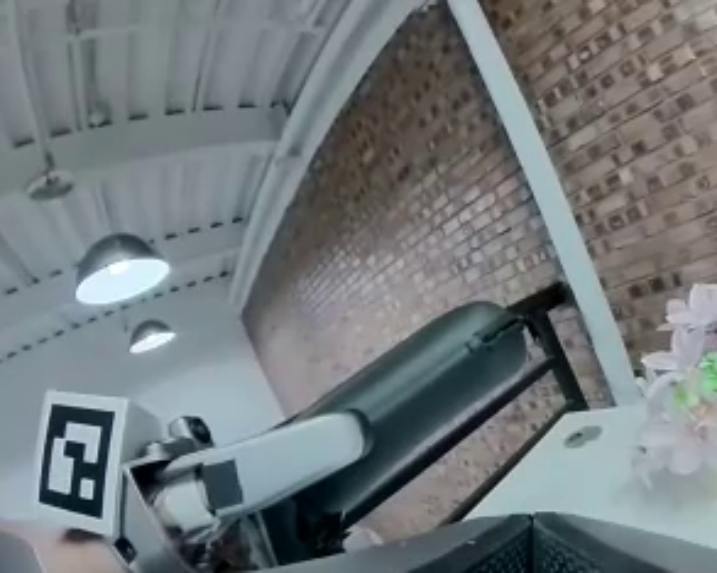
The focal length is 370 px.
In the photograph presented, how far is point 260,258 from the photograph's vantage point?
13.027ft

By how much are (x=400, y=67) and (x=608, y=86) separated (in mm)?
1017

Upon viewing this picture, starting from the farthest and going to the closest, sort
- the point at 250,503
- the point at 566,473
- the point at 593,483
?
1. the point at 566,473
2. the point at 593,483
3. the point at 250,503

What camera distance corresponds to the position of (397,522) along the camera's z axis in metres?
3.31

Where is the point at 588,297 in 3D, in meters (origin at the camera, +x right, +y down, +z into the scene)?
(0.675, 0.020, 0.959)

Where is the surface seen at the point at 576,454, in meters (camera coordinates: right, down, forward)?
(0.290, 0.240, 0.421)

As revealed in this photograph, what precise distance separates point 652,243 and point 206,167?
3.20 meters

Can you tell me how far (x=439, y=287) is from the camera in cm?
177.8

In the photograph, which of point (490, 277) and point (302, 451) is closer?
point (302, 451)

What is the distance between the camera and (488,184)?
1.37m

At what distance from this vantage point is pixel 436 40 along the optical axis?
1.42 meters

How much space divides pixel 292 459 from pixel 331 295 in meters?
2.65

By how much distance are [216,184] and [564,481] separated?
3613mm

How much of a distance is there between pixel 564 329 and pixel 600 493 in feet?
3.32

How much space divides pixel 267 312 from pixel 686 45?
4275 millimetres

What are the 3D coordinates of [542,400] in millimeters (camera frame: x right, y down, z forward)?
(756, 493, 1395)

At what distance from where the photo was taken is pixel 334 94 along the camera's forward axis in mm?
2119

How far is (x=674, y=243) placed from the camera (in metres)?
0.79

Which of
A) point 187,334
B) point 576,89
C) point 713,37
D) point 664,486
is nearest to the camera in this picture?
point 664,486

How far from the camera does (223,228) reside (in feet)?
14.08

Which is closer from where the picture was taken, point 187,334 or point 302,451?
point 302,451

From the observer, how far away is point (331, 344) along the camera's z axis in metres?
3.12

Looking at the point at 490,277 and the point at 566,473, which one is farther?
the point at 490,277
